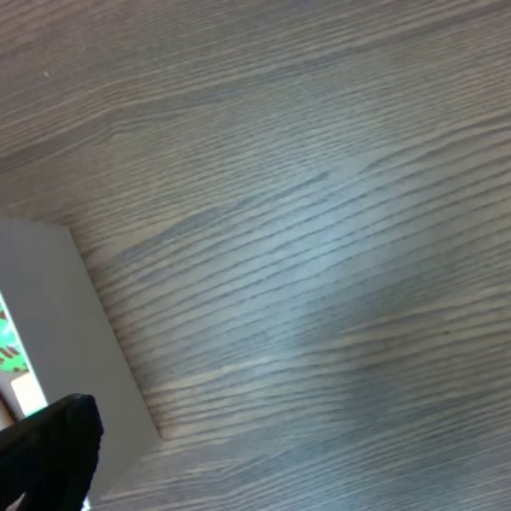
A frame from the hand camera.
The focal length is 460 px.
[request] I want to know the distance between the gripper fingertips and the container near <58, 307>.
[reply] 27.3 centimeters
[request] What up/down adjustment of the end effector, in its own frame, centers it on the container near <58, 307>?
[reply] 9.0 centimeters down
